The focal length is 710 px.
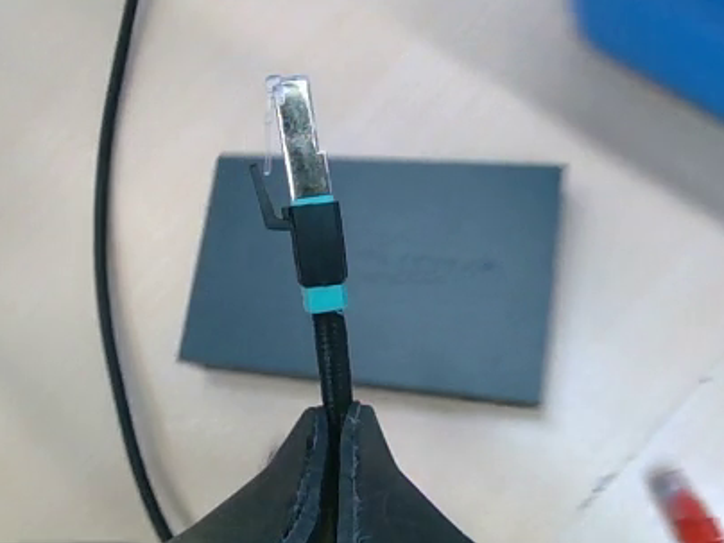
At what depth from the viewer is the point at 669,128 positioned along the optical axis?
0.309 m

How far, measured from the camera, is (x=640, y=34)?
0.280 metres

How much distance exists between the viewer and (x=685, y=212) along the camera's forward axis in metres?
0.297

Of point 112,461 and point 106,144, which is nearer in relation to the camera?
point 112,461

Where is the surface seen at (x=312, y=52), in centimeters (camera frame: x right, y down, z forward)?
(-2.5, -10.9, 36.4)

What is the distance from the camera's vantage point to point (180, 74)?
38.0cm

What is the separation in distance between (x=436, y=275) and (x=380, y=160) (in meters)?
0.058

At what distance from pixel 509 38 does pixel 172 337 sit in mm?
212

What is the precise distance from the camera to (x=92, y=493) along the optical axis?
12.77 inches

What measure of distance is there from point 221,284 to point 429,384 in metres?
0.102

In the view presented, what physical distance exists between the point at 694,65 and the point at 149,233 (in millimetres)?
254

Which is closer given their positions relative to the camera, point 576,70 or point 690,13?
point 690,13

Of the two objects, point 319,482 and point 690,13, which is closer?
point 319,482

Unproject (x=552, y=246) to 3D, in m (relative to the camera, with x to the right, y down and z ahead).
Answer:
(0.075, -0.010, 0.281)

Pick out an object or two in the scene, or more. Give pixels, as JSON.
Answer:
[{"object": "black cable", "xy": [323, 328]}]

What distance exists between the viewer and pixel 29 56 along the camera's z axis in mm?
407

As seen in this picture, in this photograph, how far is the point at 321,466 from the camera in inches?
4.15

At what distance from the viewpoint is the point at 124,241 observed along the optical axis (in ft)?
1.178
